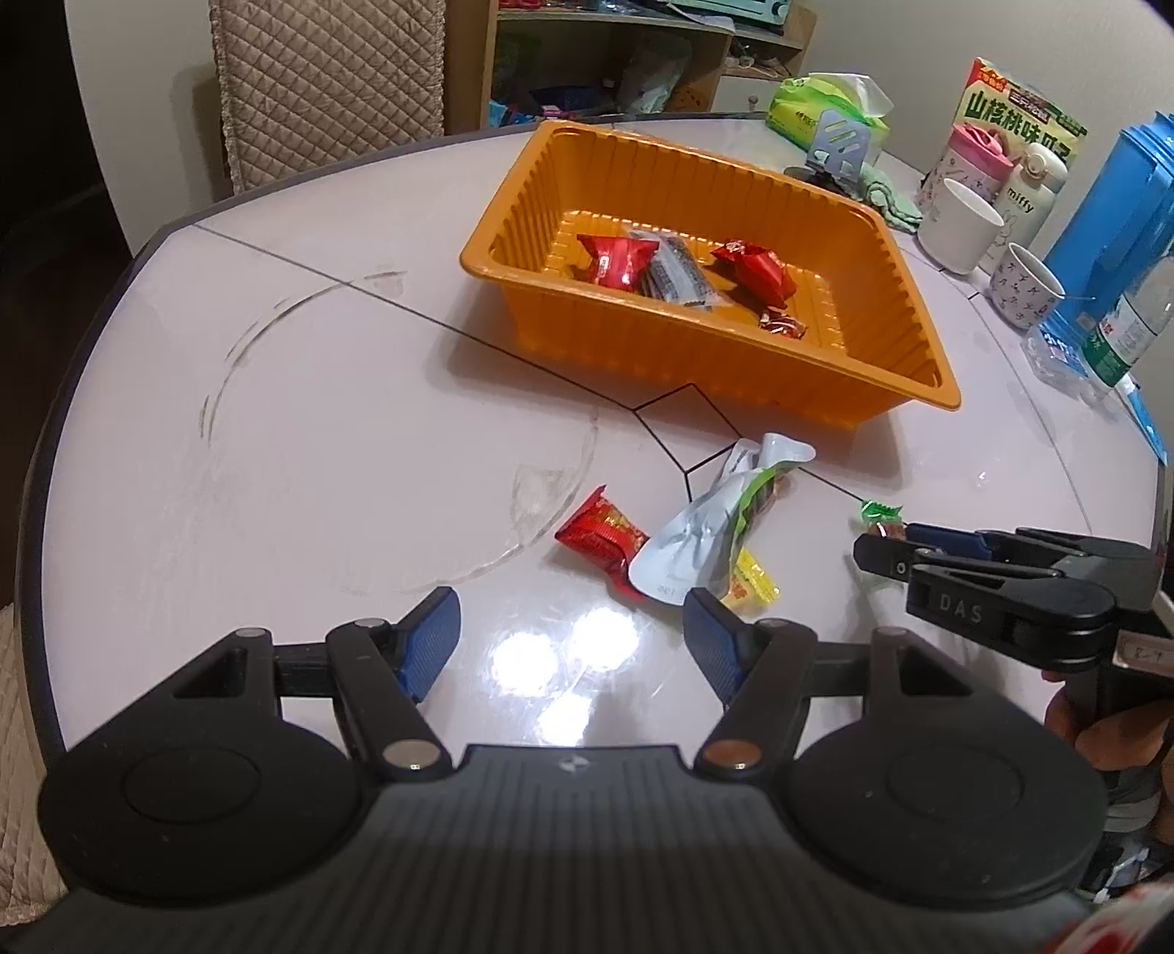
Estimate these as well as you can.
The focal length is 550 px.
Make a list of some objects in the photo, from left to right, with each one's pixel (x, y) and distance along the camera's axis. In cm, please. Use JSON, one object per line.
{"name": "quilted beige chair", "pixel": [305, 85], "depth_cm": 71.2}
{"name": "red snack packet", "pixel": [597, 530], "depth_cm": 22.5}
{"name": "red snack packet", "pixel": [618, 263], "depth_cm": 30.6}
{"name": "yellow candy packet", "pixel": [751, 588], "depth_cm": 22.9}
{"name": "red snack packet", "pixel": [757, 268], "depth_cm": 33.5}
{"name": "red snack packet", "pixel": [775, 320], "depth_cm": 33.4}
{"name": "green tissue pack", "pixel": [795, 111], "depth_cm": 56.3}
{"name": "orange plastic basket", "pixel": [871, 346], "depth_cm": 32.3}
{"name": "white cup", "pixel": [958, 225], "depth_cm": 42.7}

